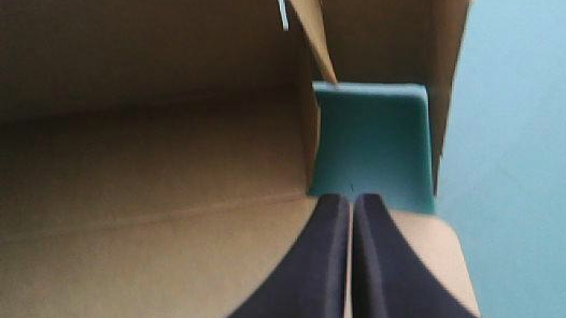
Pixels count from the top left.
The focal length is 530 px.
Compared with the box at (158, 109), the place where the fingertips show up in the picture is lower.
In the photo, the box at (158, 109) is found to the left of the gripper.
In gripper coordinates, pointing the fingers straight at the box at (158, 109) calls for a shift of 0.15 m to the left and 0.09 m down.
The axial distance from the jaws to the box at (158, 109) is 0.29 m.
